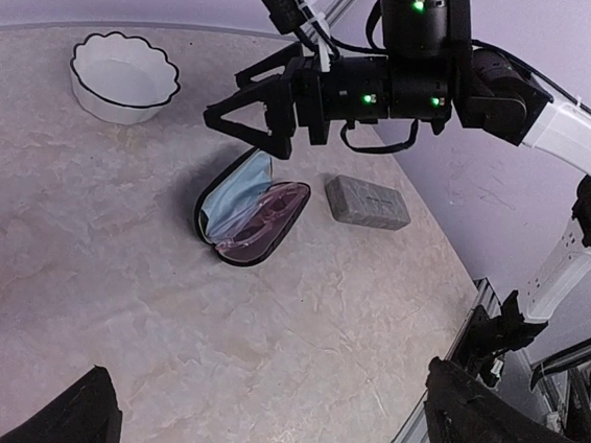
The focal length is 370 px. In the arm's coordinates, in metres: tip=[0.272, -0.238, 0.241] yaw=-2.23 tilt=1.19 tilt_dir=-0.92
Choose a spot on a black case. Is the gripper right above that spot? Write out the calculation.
Black case: pixel (199, 216)
Where the gripper would land: (117, 419)
Error right in the image: about 0.044 m
Error up in the image: about 0.198 m
Image right, in the arm's axes = (cos(yaw), sin(yaw)) = (cos(-2.23), sin(-2.23)) = (-0.612, -0.790)
Image up, in the arm's axes = (-sin(yaw), cos(yaw)) = (0.790, -0.612)
Move = error right * image right + error up * image up = 0.044 * (-0.612, -0.790) + 0.198 * (0.790, -0.612) = (0.129, -0.156) m
New position = tip + move = (0.272, -0.238) + (0.129, -0.156) = (0.401, -0.394) m
Distance to move = sqrt(0.129^2 + (-0.156)^2) = 0.202 m
Lined up (within 0.02 m)? 0.202 >= 0.02, so no
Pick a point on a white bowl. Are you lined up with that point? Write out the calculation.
White bowl: pixel (123, 77)
Where the gripper would land: (117, 419)
Error right in the image: about -0.082 m
Error up in the image: about 0.385 m
Image right, in the arm's axes = (cos(yaw), sin(yaw)) = (cos(-2.23), sin(-2.23)) = (-0.612, -0.790)
Image up, in the arm's axes = (-sin(yaw), cos(yaw)) = (0.790, -0.612)
Move = error right * image right + error up * image up = -0.082 * (-0.612, -0.790) + 0.385 * (0.790, -0.612) = (0.354, -0.171) m
New position = tip + move = (0.272, -0.238) + (0.354, -0.171) = (0.626, -0.409) m
Distance to move = sqrt(0.354^2 + (-0.171)^2) = 0.393 m
Lined up (within 0.02 m)? 0.393 >= 0.02, so no
